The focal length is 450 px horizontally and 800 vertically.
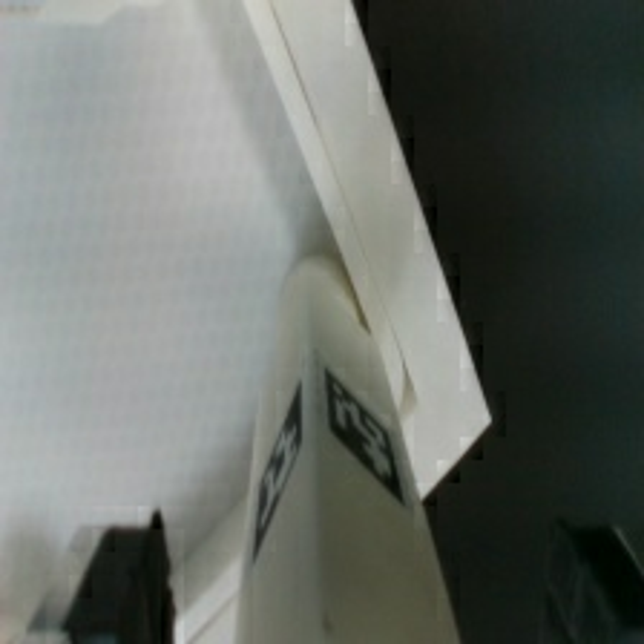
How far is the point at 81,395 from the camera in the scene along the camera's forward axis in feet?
0.601

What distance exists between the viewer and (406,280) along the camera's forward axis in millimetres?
157

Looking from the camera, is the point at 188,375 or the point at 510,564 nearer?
the point at 188,375

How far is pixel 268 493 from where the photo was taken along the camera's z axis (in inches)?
3.98

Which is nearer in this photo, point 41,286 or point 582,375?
point 41,286

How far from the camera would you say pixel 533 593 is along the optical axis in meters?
0.217

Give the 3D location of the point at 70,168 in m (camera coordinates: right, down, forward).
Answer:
(-0.094, -0.031, 0.168)

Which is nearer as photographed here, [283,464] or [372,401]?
[283,464]

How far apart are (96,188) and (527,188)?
0.166m

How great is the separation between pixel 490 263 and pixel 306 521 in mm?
137

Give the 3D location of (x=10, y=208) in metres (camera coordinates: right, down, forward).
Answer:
(-0.117, -0.023, 0.168)

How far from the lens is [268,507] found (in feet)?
0.318

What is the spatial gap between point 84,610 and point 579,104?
18.7 cm

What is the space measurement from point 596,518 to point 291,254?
0.518 ft

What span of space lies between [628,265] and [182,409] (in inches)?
7.43

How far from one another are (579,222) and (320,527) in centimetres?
16.1

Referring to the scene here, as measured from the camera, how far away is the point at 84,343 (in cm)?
17.9

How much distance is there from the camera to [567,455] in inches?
8.06

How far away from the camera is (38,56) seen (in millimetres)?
160

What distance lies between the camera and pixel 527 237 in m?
0.185

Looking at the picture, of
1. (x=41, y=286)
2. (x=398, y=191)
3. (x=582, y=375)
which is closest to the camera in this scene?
(x=398, y=191)

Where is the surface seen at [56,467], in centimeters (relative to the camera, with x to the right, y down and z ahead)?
(-11.1, 3.5, 18.8)

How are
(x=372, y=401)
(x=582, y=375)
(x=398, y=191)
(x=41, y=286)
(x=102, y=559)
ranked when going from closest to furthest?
(x=102, y=559) → (x=372, y=401) → (x=398, y=191) → (x=41, y=286) → (x=582, y=375)
